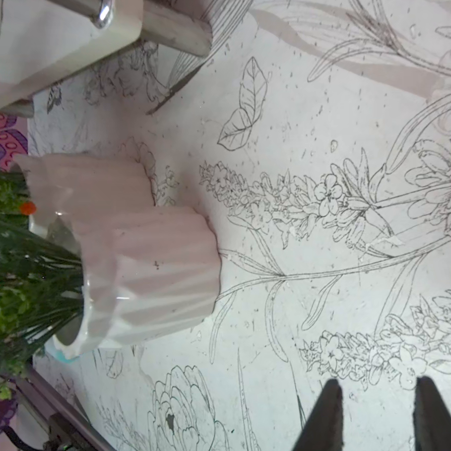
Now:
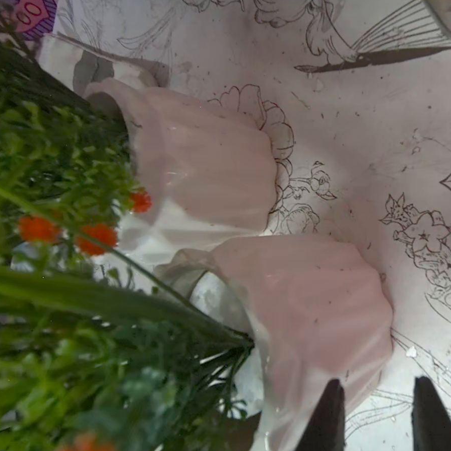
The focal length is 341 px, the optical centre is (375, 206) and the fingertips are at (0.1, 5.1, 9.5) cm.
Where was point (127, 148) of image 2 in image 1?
[24, 186]
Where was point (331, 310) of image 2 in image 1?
[140, 230]
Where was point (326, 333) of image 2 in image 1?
[131, 240]
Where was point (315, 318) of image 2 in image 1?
[122, 232]
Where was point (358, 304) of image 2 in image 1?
[172, 229]
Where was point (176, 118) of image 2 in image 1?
[59, 164]
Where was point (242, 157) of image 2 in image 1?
[115, 178]
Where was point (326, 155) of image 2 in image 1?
[169, 160]
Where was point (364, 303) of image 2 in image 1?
[181, 230]
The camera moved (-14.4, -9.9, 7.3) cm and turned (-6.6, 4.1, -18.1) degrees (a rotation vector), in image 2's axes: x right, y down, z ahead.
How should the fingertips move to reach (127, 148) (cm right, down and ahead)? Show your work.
Match in image 1: (24, 186)
Lens distortion: small
With the camera's turn undone = (24, 186) rotated by (6.6, -4.1, 18.1) degrees = (-10, 18)
Disparity in x = -10 − 127 = -137 px
Pixels from centre = -10 − 375 = -385 px
Depth = (focal length × move right − pixels from centre × move ahead) ÷ disparity = (341 × (-14.4) − (-385) × 7.3) ÷ (-137) = (-4910.4 − (-2810.5)) ÷ (-137) = -2099.9 ÷ (-137) = 15.3 cm
Right of the camera ≈ -11.2 cm
Down from the camera ≈ -2.4 cm
From the fingertips = (right, down, depth) − fingertips = (-11.2, -2.4, 15.3) − (0.1, 5.1, 9.5) = (-11.3, -7.5, 5.8) cm
Between the fingers? no
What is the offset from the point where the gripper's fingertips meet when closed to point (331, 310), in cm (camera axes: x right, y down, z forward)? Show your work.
Match in image 1: (140, 230)
Lens distortion: small
With the camera's turn undone = (140, 230) rotated by (6.6, -4.1, 18.1) degrees = (110, 108)
Disparity in x = 110 − 331 = -221 px
Pixels from centre = 110 − 375 = -265 px
Depth = (focal length × move right − pixels from centre × move ahead) ÷ disparity = (341 × (-14.4) − (-265) × 7.3) ÷ (-221) = (-4910.4 − (-1934.5)) ÷ (-221) = -2975.9 ÷ (-221) = 13.5 cm
Right of the camera ≈ -1.7 cm
Down from the camera ≈ 3.9 cm
From the fingertips = (right, down, depth) − fingertips = (-1.7, 3.9, 13.5) − (0.1, 5.1, 9.5) = (-1.8, -1.2, 4.0) cm
Between the fingers? no
